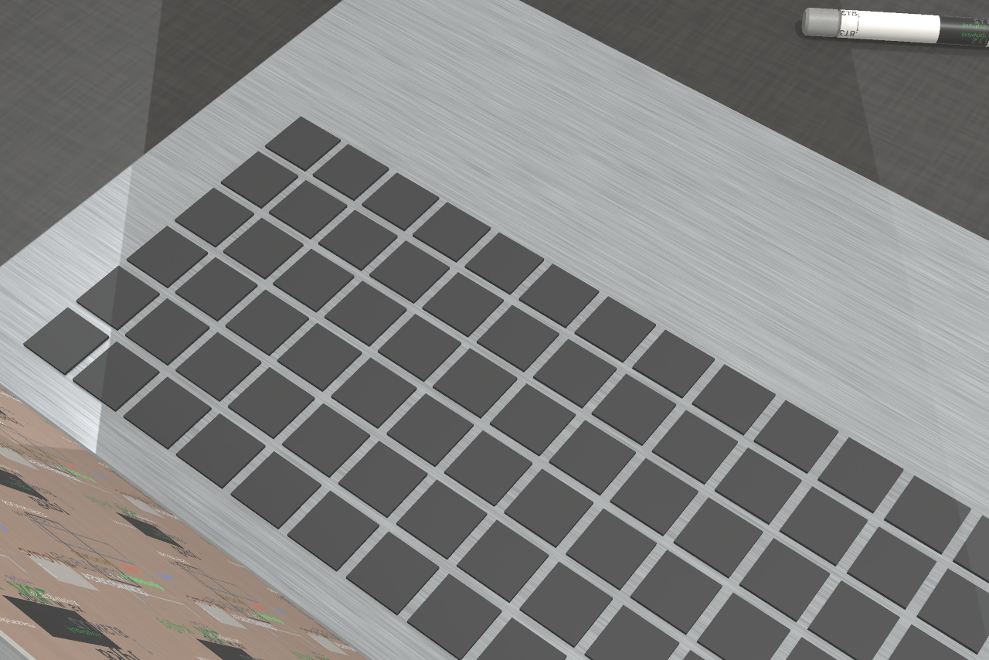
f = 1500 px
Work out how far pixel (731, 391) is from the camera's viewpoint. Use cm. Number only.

40

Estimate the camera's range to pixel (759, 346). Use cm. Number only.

41

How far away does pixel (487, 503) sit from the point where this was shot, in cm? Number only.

38

